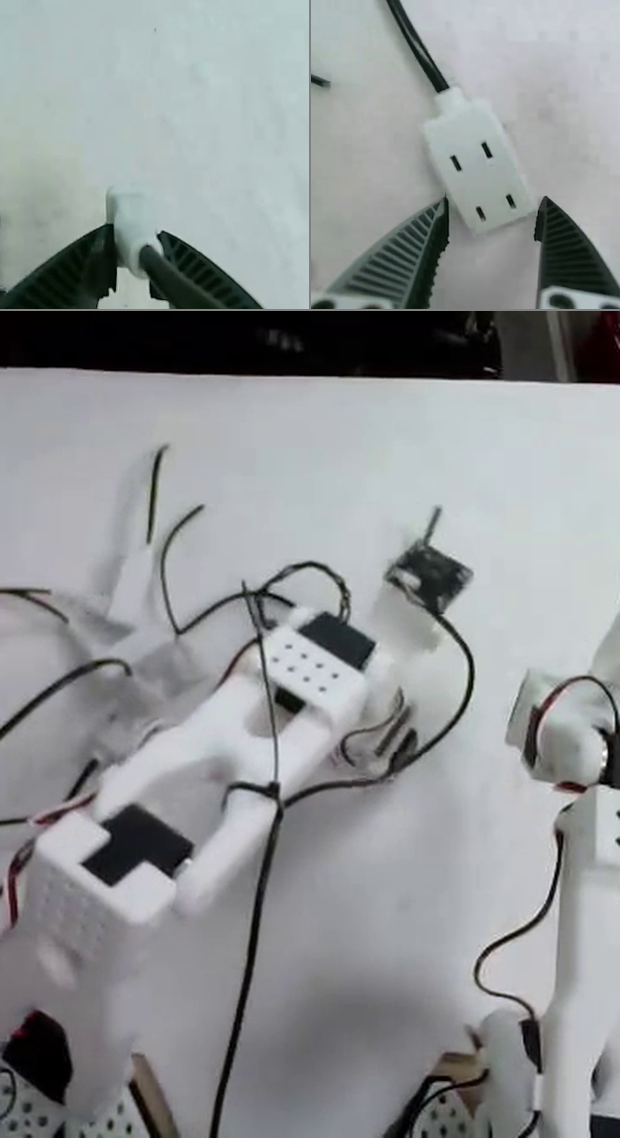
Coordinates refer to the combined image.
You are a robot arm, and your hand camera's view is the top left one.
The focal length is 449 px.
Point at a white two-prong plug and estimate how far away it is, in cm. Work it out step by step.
Pixel: (130, 216)
Edges: (114, 236), (156, 227)
Apparent size = sqrt((156 - 114)^2 + (236 - 227)^2) = 43 px
True size ≈ 1.3 cm
Distance = focal length * true size / apparent size = 449 * 1.3 / 43 = 13.6 cm
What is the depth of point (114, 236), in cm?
13.5
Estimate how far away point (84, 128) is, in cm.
22.5
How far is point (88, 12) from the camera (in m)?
0.233
